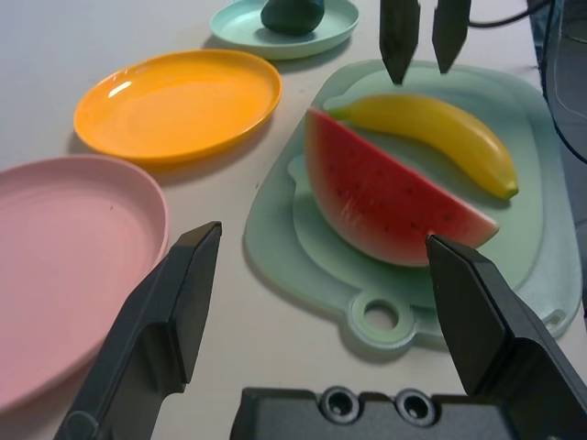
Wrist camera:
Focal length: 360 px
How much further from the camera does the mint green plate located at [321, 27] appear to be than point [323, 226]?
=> approximately 23.5 cm
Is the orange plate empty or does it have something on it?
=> The orange plate is empty.
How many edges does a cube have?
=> 12 edges
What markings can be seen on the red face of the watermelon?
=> It has small dark spots that look like seeds.
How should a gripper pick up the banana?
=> Grasp it gently around the middle, with the jaws across its narrow width.
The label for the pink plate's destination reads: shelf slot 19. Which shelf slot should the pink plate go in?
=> Slot 19
